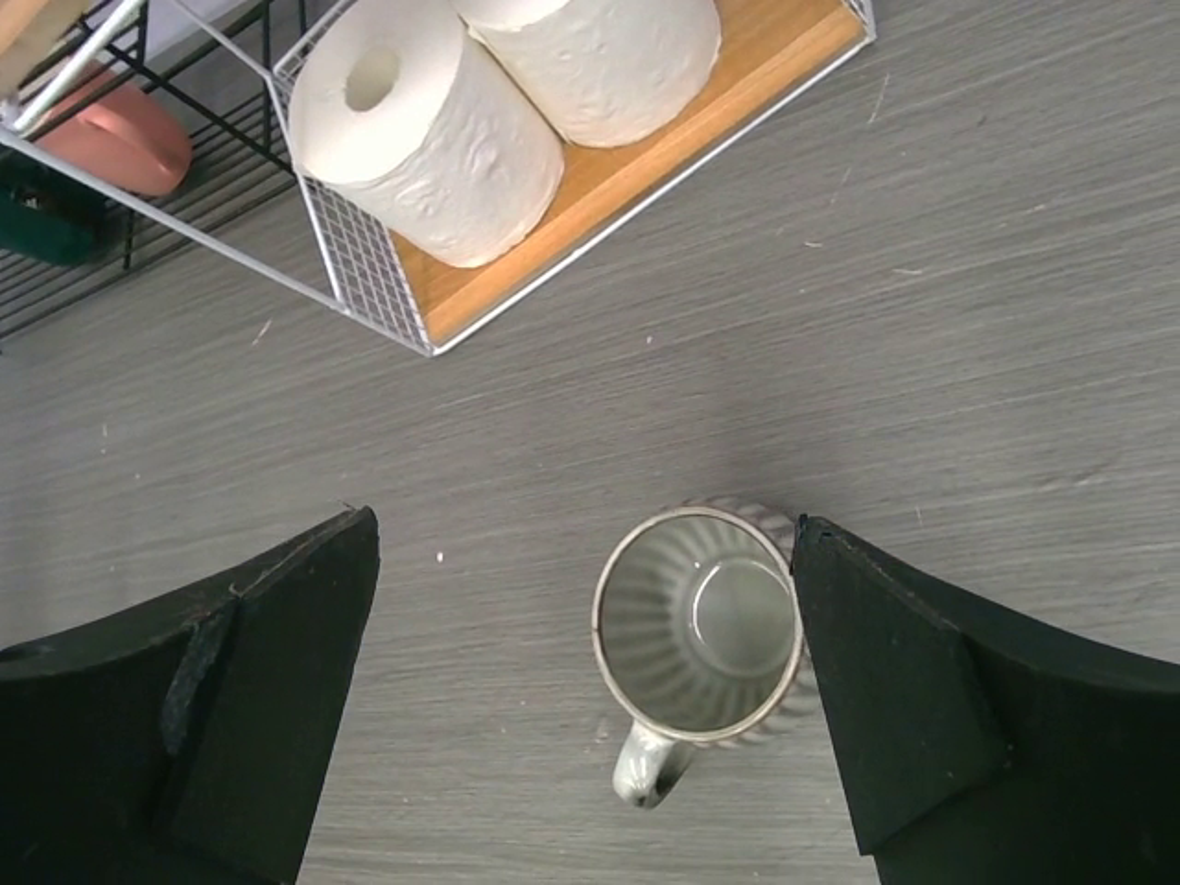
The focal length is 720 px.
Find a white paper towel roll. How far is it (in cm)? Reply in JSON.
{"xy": [412, 124], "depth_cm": 33.5}
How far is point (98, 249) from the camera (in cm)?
62.7
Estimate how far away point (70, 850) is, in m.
0.068
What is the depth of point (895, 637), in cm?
9.7
